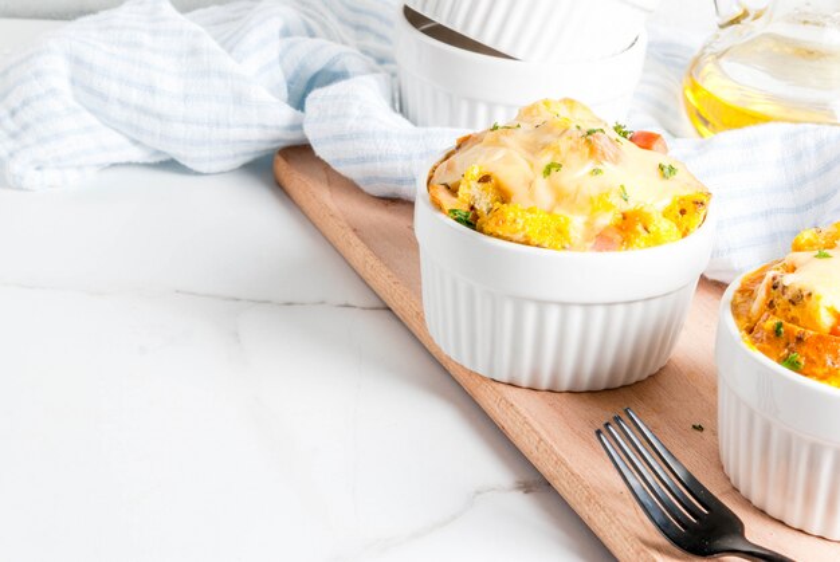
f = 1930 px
What length does the white ceramic ramekin at x=554, y=305 have? Give it in cm.
It measures roughly 8.3 cm.
